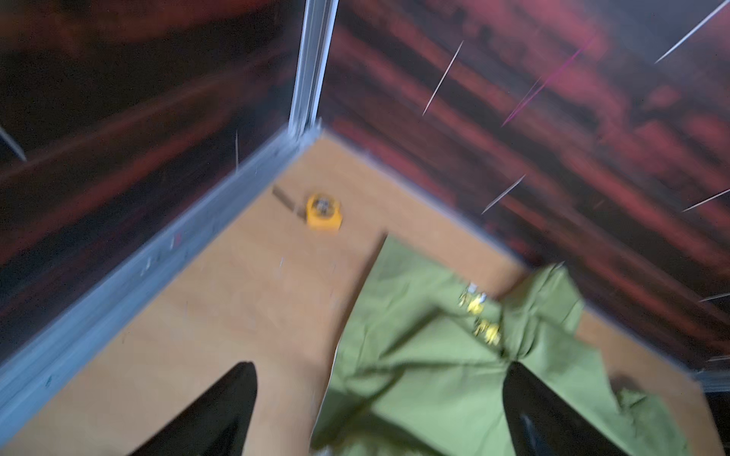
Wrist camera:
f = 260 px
(1) Where along the depth axis is the yellow tape measure at <323, 211>, counting from the camera?
Solution: about 44.6 cm
(2) Depth estimate for the spot at <148, 122>, please.
Solution: about 29.0 cm
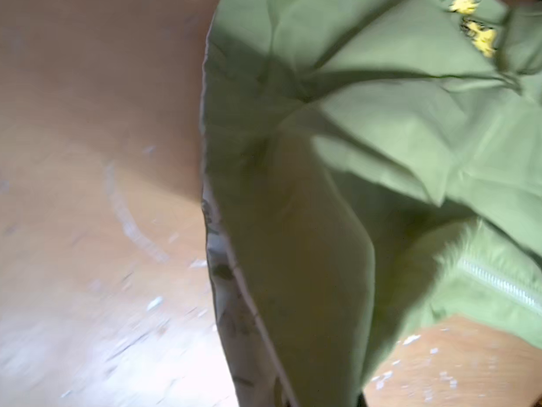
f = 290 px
(3) Where along the depth axis is the pale green zipper at <527, 296>, counting from the camera?
Solution: about 25.9 cm
(4) Depth estimate for the spot at <160, 198>, please.
Solution: about 20.7 cm
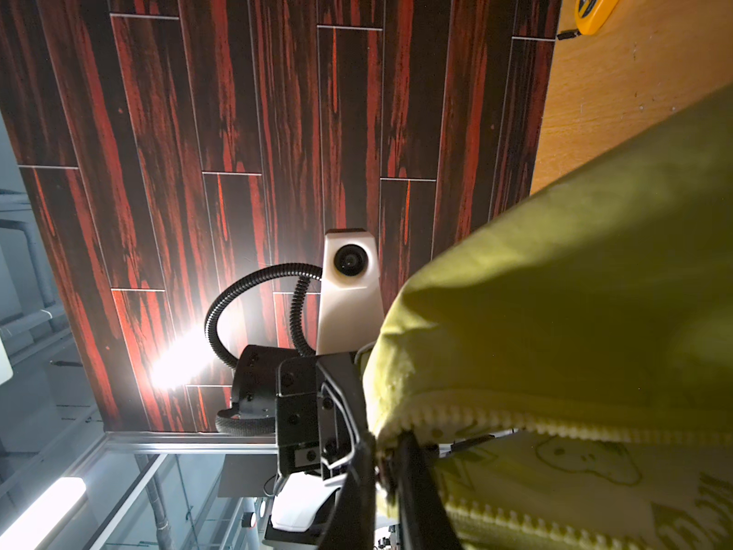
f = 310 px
(5) Where along the depth axis is the spot at <508, 89>, counting from the camera?
Solution: about 53.9 cm
(6) Depth estimate for the spot at <209, 145>, please.
Solution: about 58.3 cm
